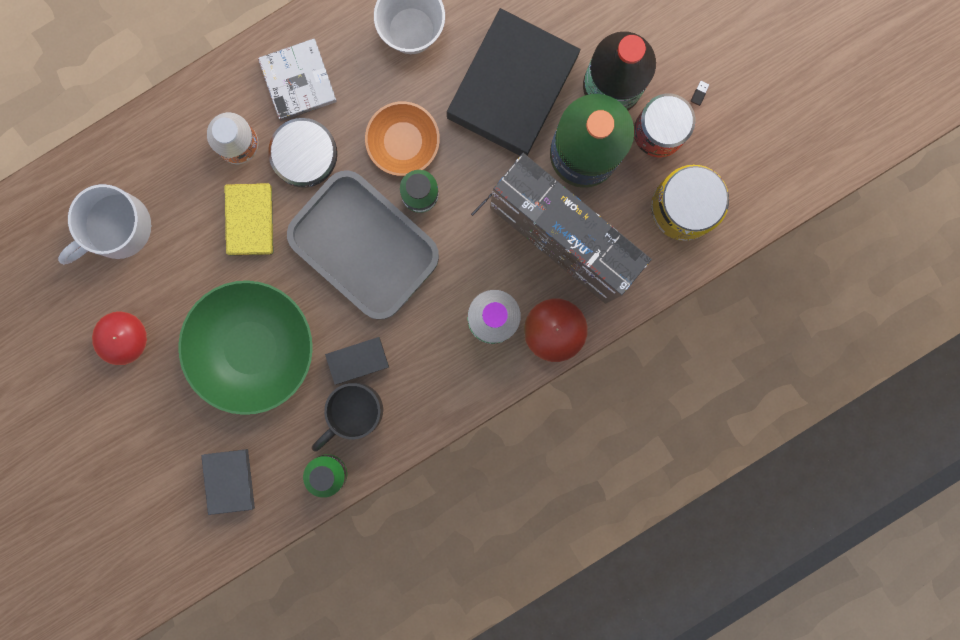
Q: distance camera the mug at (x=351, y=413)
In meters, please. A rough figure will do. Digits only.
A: 2.6
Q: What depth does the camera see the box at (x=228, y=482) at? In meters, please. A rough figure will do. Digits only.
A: 2.6
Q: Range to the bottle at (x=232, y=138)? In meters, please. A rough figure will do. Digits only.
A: 2.5
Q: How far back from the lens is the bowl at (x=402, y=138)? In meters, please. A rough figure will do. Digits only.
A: 2.6
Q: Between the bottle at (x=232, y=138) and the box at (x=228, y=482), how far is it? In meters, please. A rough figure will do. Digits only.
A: 0.4
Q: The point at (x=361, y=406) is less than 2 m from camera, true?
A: no
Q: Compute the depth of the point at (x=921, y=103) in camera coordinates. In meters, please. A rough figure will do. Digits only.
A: 2.6
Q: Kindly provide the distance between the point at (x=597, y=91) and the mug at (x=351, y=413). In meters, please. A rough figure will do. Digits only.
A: 0.5
